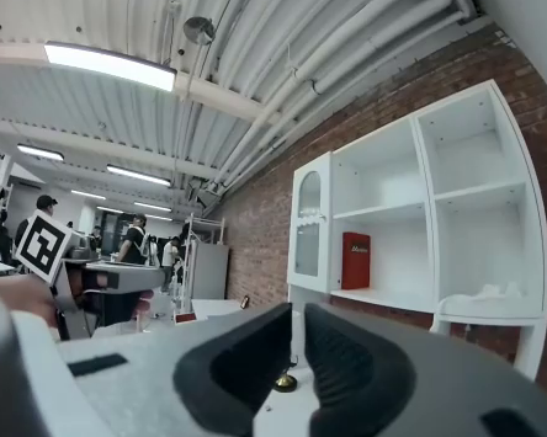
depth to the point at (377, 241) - 80.6 cm
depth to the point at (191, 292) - 253.9 cm
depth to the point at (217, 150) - 280.0 cm
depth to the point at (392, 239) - 73.9 cm
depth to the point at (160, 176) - 373.6 cm
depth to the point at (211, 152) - 285.4 cm
